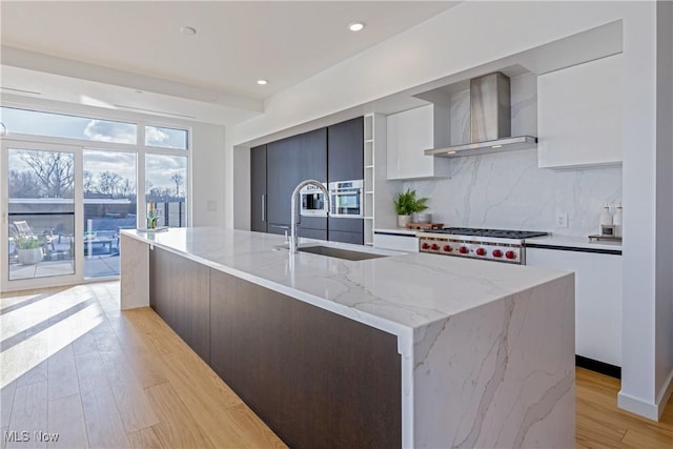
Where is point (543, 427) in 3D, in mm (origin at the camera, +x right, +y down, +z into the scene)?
(716, 703, 1315)

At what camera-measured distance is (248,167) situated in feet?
21.8

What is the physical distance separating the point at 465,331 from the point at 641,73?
1.95 meters

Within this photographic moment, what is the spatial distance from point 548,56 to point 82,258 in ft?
19.7

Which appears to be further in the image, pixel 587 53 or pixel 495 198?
pixel 495 198

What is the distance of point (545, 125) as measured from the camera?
290 centimetres

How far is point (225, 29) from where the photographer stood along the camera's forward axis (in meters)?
3.28

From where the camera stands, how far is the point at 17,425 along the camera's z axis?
73.4 inches

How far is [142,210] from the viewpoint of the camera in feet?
19.2

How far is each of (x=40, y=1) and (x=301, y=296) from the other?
3240 mm

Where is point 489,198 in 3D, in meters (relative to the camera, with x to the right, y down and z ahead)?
(1.46, -0.25, 3.62)

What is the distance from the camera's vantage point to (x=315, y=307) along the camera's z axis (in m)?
1.47

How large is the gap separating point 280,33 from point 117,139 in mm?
3644

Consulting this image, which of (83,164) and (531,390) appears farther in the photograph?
(83,164)

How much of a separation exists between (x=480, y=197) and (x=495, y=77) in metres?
1.10

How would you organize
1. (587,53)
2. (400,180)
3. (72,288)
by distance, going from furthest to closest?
1. (72,288)
2. (400,180)
3. (587,53)

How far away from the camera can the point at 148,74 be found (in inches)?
171

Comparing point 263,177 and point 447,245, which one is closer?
point 447,245

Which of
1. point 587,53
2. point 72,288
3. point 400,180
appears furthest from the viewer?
point 72,288

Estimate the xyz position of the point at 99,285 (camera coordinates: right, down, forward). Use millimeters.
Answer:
(-3261, 839, 5219)

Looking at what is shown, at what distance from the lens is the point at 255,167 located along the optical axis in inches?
256

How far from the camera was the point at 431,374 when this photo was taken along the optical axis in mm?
925

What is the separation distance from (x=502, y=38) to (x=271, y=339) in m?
2.45
